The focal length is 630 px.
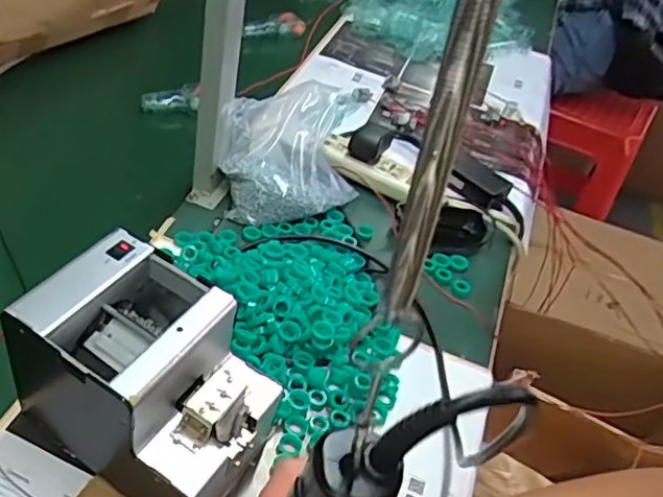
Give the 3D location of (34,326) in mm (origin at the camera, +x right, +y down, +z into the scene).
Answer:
(-214, 56, 426)

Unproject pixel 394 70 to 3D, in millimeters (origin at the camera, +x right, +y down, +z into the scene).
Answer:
(105, -315, 1191)

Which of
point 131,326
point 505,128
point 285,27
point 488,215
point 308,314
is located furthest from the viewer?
point 285,27

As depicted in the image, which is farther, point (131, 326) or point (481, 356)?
point (481, 356)

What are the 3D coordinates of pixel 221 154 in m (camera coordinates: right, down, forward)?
(-0.136, -0.116, 0.774)

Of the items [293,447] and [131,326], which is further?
[293,447]

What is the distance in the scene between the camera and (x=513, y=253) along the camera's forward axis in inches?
34.33

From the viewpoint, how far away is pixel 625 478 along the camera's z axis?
478 millimetres

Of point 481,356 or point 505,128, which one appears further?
point 505,128

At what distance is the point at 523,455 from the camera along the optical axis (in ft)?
3.56

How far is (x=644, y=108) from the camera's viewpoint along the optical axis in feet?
6.19

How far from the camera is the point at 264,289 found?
655mm

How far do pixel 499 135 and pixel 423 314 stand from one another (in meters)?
0.47

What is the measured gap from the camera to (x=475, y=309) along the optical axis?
0.75m

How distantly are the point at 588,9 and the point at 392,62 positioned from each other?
30.25 inches

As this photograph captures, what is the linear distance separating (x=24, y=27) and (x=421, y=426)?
1.19m

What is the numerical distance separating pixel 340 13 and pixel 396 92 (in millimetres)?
299

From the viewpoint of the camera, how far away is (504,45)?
1344 mm

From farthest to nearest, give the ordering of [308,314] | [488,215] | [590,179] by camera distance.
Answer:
[590,179] → [488,215] → [308,314]

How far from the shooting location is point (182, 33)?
1191 mm

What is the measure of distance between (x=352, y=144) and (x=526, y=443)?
1.829ft

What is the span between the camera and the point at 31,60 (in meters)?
1.02

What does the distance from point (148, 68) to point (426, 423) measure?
1.12m
